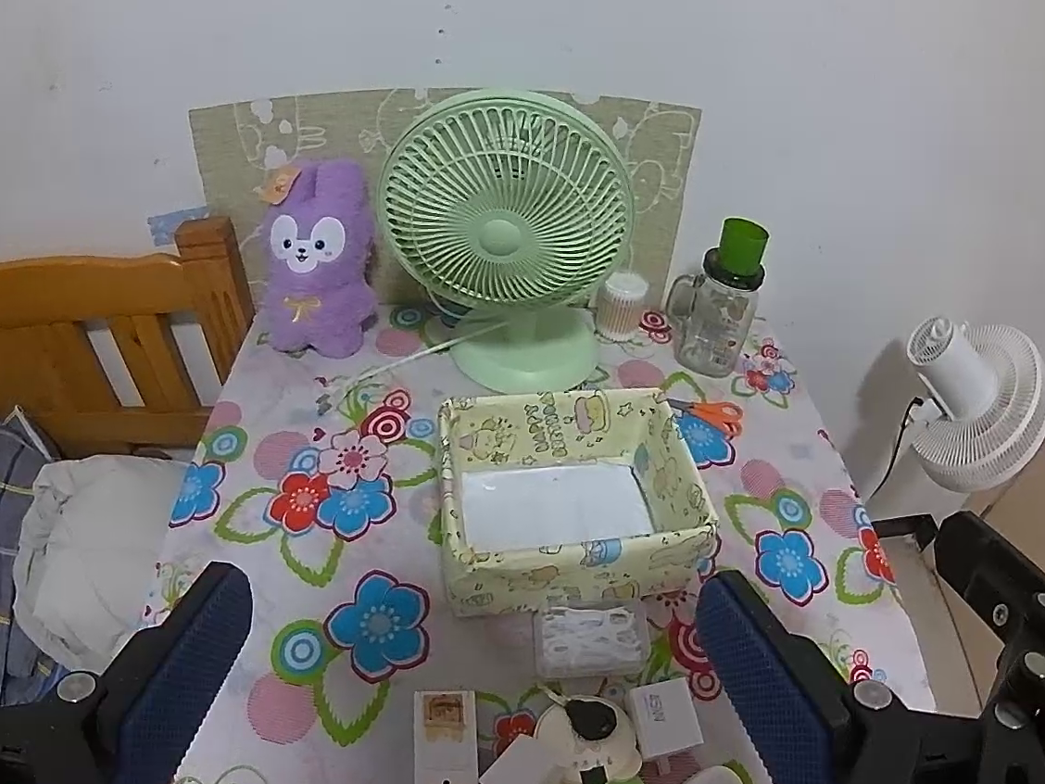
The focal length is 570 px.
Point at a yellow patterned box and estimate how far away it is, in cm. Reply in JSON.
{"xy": [577, 576], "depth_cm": 39.0}
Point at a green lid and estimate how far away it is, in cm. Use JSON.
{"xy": [742, 246], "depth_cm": 53.4}
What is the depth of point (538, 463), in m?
0.523
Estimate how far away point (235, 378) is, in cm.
63.7
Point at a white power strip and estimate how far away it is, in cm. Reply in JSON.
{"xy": [447, 771], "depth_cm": 32.9}
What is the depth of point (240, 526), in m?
0.491
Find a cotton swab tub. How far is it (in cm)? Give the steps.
Position in the image: (625, 308)
Edge pixels: (609, 339), (629, 271)
Size in the image = √((629 − 609)² + (339 − 271)²) = 71 px
Physical size ≈ 8.9 cm
Distance from the camera = focal length × physical size ÷ size in the image = 570 × 8.9 ÷ 71 = 71.5 cm
